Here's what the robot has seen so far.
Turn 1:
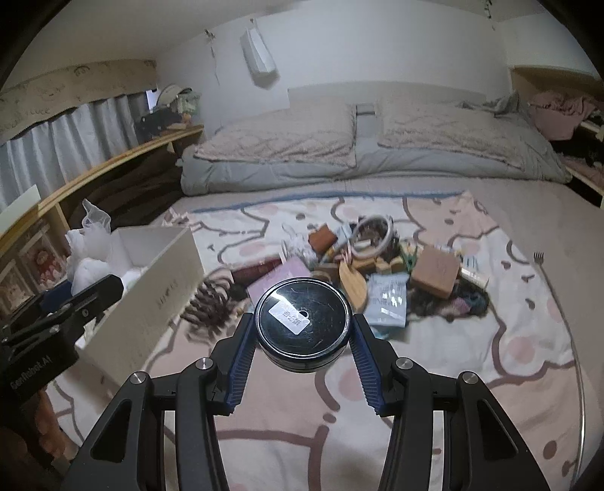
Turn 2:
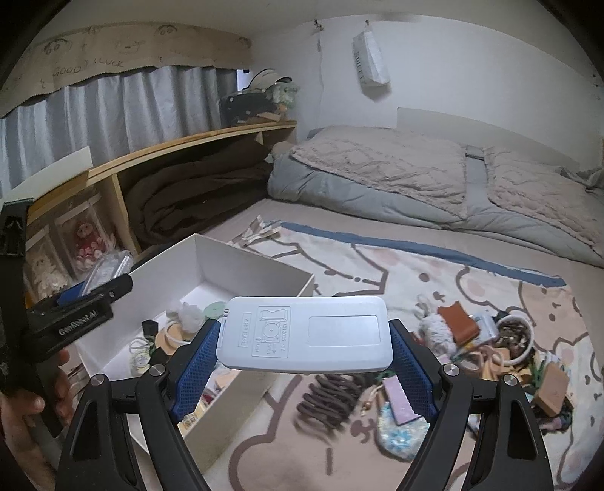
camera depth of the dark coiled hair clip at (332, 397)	237 mm.
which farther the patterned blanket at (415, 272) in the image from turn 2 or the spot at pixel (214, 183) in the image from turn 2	The spot at pixel (214, 183) in the image from turn 2.
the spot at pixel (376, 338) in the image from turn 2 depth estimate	99 mm.
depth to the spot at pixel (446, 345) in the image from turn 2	280 mm.
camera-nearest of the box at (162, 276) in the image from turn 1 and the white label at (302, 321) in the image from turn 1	The white label.
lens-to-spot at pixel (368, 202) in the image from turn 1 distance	554 mm.
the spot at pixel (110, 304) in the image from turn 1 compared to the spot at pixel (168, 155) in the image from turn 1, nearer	The spot at pixel (110, 304) in the image from turn 1.
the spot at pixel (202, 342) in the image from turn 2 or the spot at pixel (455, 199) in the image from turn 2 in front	The spot at pixel (202, 342) in the image from turn 2.
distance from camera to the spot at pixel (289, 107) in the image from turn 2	1041 mm.
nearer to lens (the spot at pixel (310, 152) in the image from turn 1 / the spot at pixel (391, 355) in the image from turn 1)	The spot at pixel (391, 355) in the image from turn 1.
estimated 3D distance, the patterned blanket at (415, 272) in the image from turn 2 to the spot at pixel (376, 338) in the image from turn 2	420 mm.
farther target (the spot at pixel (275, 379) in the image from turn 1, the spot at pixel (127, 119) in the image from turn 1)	The spot at pixel (127, 119) in the image from turn 1.
